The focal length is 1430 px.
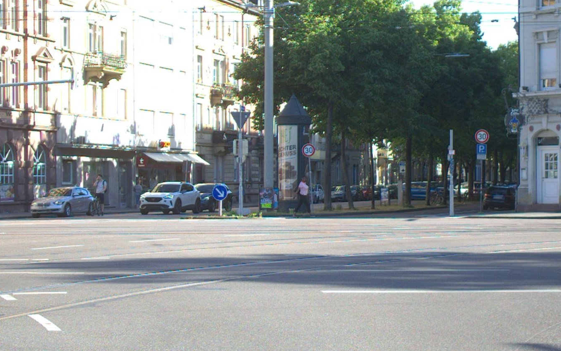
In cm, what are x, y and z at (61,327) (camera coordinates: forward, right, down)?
(1302, -200, 138)

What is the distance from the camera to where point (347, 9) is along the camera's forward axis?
68608mm

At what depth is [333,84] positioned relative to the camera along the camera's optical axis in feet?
222

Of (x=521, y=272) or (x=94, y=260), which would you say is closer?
(x=521, y=272)

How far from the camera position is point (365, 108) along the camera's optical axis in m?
77.5

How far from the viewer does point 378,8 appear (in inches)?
2698

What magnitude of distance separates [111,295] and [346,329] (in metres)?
3.91

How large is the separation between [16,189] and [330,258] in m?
50.5

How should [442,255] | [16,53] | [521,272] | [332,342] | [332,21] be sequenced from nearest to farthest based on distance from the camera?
[332,342] → [521,272] → [442,255] → [332,21] → [16,53]

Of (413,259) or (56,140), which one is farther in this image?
(56,140)

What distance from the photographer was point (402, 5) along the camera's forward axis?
69901 millimetres

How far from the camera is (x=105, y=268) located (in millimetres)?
20271

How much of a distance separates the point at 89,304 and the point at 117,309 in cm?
57

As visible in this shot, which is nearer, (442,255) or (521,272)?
(521,272)

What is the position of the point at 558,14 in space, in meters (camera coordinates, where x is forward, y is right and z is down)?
(58.88, 11.43, -6.56)

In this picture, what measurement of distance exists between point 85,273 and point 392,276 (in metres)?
4.19

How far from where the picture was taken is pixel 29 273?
19.3 m

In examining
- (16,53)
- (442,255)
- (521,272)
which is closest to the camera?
(521,272)

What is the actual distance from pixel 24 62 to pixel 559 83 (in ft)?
90.9

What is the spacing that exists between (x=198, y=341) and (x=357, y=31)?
5721 centimetres

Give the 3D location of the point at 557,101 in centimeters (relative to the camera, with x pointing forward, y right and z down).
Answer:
(5889, 1141, -302)

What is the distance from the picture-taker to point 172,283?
18030mm

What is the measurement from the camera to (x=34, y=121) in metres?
72.7
